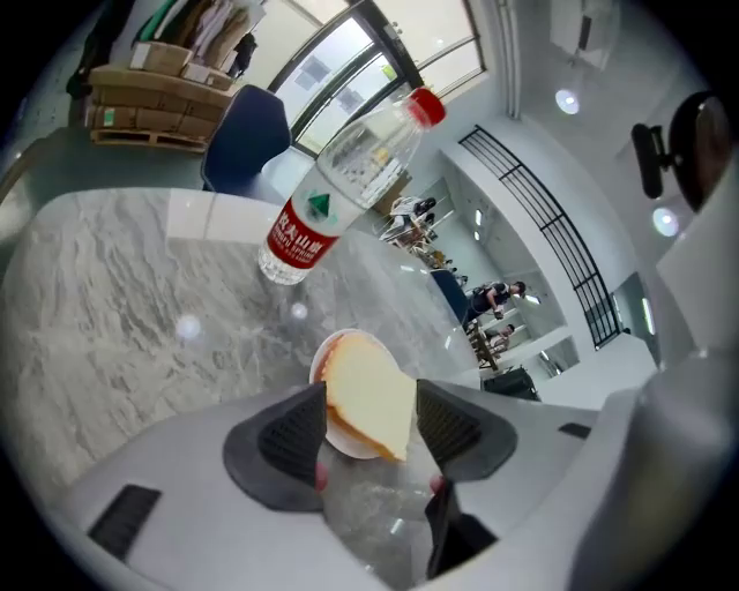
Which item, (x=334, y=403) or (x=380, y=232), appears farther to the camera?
(x=380, y=232)

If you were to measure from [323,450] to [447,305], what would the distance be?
0.844 meters

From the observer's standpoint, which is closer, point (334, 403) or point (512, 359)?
point (334, 403)

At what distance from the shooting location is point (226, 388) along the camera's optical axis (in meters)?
0.100

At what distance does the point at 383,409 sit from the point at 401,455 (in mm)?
56

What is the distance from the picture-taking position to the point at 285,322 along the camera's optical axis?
0.558 feet

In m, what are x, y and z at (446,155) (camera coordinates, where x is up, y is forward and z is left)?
(3.591, 3.530, -1.934)

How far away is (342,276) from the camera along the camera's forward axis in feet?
0.947

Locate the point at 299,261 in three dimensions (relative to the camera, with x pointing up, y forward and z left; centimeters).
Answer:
(3.3, 16.2, 6.9)

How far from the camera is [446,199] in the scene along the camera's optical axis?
15.391ft

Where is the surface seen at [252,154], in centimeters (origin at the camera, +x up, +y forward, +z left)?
(67.6, 59.7, 56.2)

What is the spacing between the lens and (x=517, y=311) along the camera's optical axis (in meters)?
4.469

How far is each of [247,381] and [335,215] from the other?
15.2cm

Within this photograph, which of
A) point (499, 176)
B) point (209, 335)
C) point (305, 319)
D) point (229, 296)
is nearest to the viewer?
point (209, 335)

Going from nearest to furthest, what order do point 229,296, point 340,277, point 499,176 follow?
point 229,296 → point 340,277 → point 499,176

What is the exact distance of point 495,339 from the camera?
274.1cm

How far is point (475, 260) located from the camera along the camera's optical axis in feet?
15.623

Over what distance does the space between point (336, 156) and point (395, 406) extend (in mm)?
254

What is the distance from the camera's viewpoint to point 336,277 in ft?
0.901

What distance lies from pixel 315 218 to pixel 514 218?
4.473 meters

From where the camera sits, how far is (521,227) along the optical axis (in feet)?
9.383

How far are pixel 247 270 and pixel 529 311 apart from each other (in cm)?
625.8
